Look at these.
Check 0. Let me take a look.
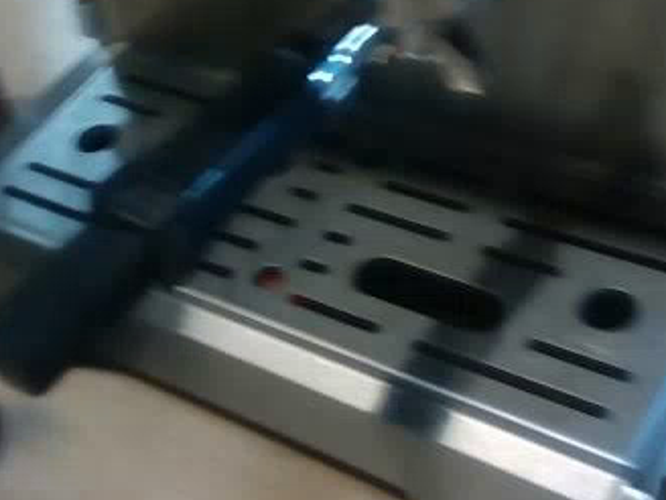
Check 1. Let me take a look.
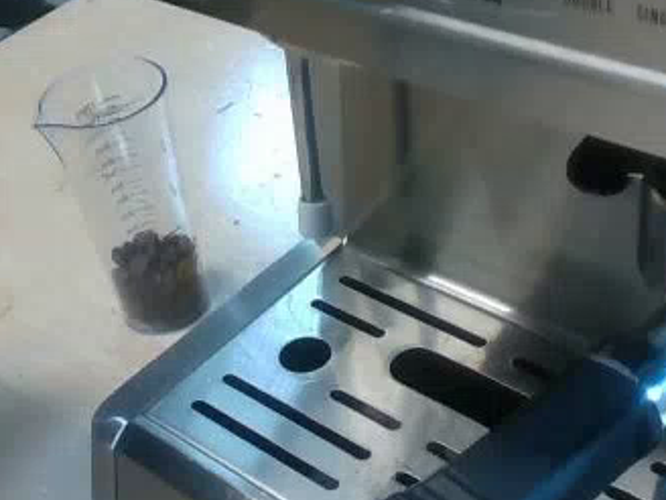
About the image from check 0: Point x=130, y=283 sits 30.0 cm from the camera.
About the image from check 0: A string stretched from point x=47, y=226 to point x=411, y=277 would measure 14.3 cm.
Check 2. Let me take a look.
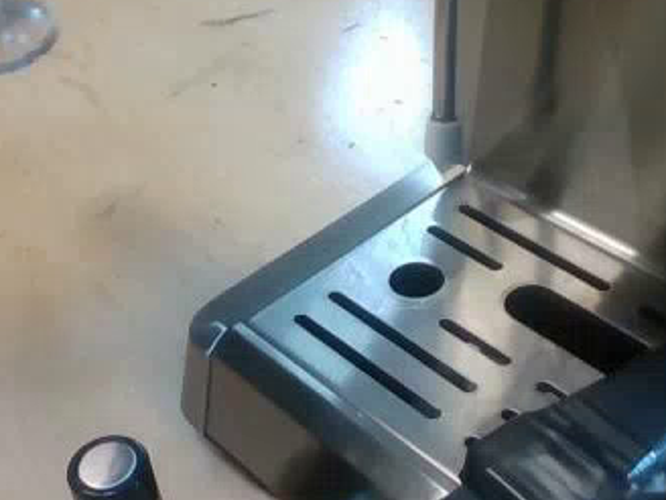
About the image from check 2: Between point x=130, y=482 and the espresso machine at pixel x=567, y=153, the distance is 18.7 cm.
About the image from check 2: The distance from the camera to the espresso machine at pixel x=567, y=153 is 43.1 cm.
